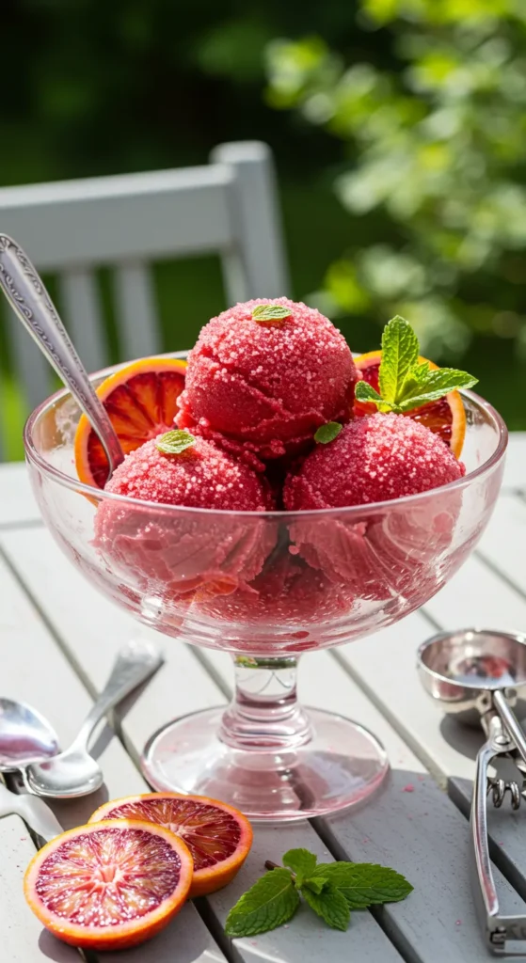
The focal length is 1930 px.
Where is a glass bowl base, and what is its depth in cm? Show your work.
Position in the image: (268, 769)
Edges: (140, 760), (386, 773)
Size in the image = √((386 - 140)² + (773 - 760)²) = 246 px
Physical size ≈ 7.8 cm
Depth = focal length · physical size / size in the image = 1930 · 7.8 / 246 = 61.2 cm
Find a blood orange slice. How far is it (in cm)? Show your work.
Position in the image: (109, 883)
Edges: (26, 898), (192, 866)
Size in the image = √((192 - 26)² + (898 - 866)²) = 169 px
Physical size ≈ 4.7 cm
Depth = focal length · physical size / size in the image = 1930 · 4.7 / 169 = 53.7 cm
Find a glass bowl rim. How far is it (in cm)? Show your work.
Position in the image: (254, 513)
Edges: (27, 459), (482, 475)
Size in the image = √((482 - 27)² + (475 - 459)²) = 455 px
Physical size ≈ 13.3 cm
Depth = focal length · physical size / size in the image = 1930 · 13.3 / 455 = 56.4 cm
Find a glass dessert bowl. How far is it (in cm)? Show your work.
Position in the image: (263, 607)
Edges: (55, 538), (409, 611)
Size in the image = √((409 - 55)² + (611 - 538)²) = 361 px
Physical size ≈ 10.7 cm
Depth = focal length · physical size / size in the image = 1930 · 10.7 / 361 = 57.2 cm
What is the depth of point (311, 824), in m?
0.585
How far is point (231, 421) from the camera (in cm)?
58.7
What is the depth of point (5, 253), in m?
0.603
